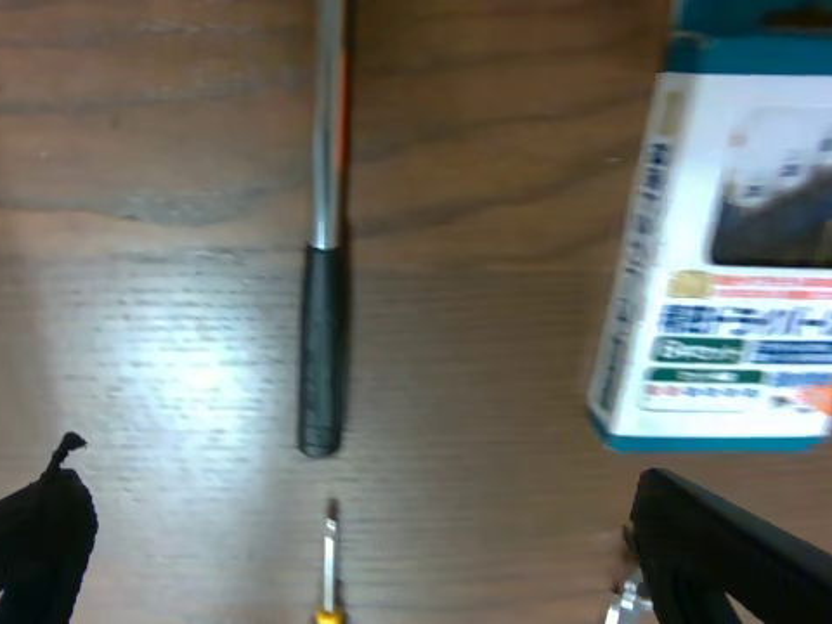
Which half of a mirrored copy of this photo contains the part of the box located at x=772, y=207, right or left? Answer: left
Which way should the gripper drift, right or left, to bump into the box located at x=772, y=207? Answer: right
